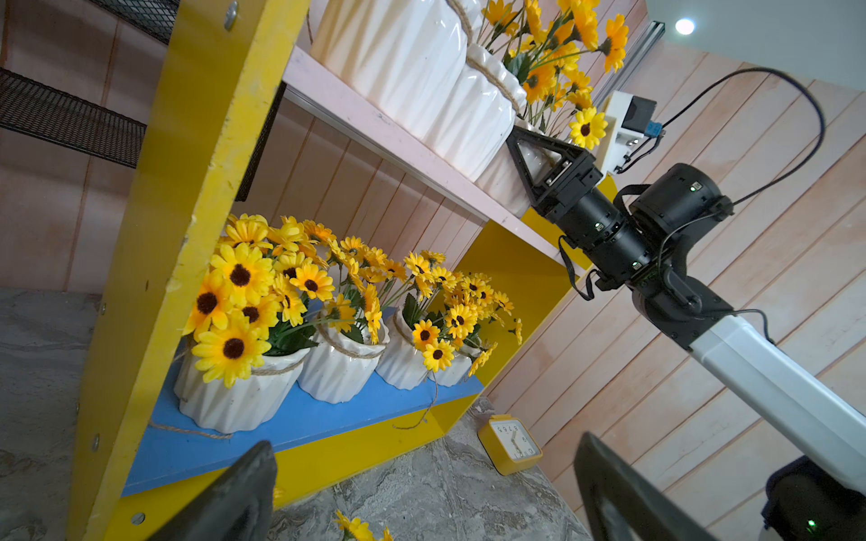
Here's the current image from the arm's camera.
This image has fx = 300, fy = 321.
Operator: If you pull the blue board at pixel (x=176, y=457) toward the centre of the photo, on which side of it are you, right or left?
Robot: right
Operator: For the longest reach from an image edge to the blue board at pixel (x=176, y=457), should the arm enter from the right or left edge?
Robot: right
